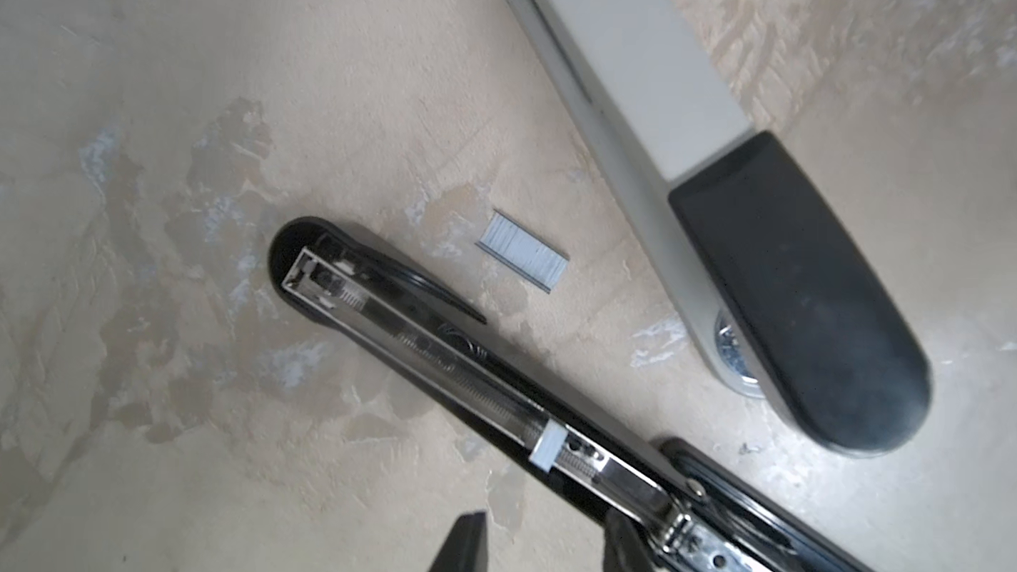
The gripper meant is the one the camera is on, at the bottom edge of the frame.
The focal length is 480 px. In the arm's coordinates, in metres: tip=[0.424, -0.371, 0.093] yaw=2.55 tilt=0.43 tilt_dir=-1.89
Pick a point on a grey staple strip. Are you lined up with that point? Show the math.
Grey staple strip: pixel (507, 241)
Spot straight below the gripper: (554, 447)
Gap right in the picture ≈ -0.018 m
Gap up in the picture ≈ 0.055 m
Picture right, in the arm's axes = (cos(yaw), sin(yaw)) = (cos(2.55), sin(2.55)) = (-0.830, 0.558)
Picture up, in the arm's axes = (-sin(yaw), cos(yaw)) = (-0.558, -0.830)
Move = gap right × picture right + gap up × picture up = -0.018 × (-0.830, 0.558) + 0.055 × (-0.558, -0.830) = (-0.016, -0.056) m
Target = tip + move = (0.424, -0.371) + (-0.016, -0.056) = (0.408, -0.427) m
Distance to move = √((-0.016)² + (-0.056)²) = 0.058 m
Lined up (within 0.02 m)? 0.058 ≥ 0.02, so no
